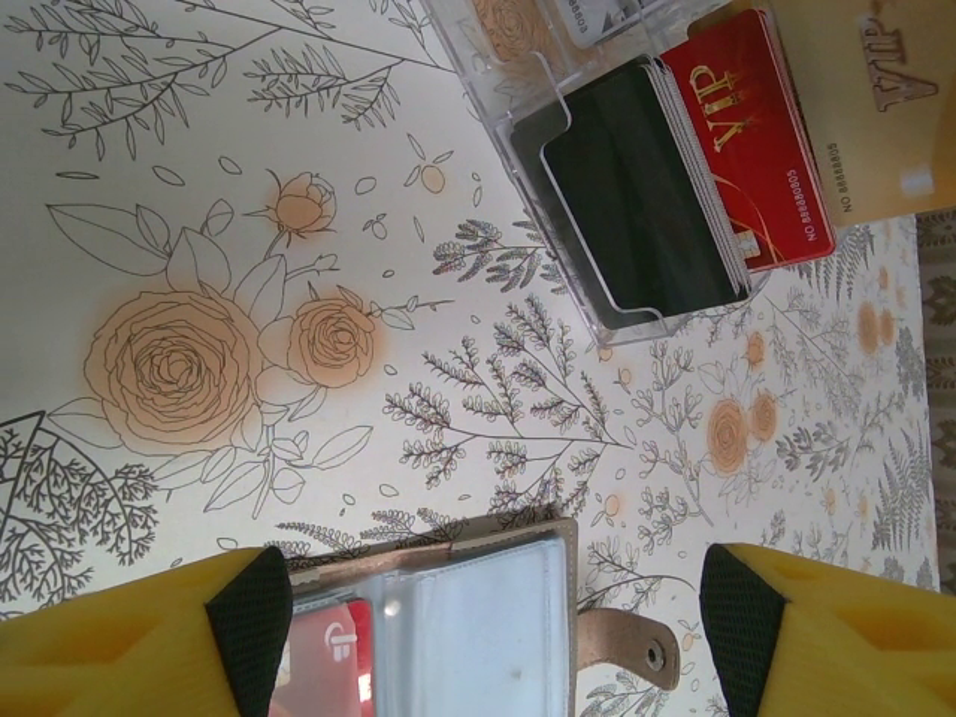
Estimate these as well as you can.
Question: If a spotlight sweeping sideways lit the tan card at (896, 105) first and then the black card at (635, 209), which way was it moving, left or right?
Answer: Left

Question: Suppose something hits the black card at (635, 209) on the side next to the tan card at (896, 105). Does the black card at (635, 209) move right or left in the image?
Answer: Left

Question: If a left-to-right scan line sweeps across the photo, does it pass the gripper after or before the red VIP card at (755, 142)?
Answer: Before

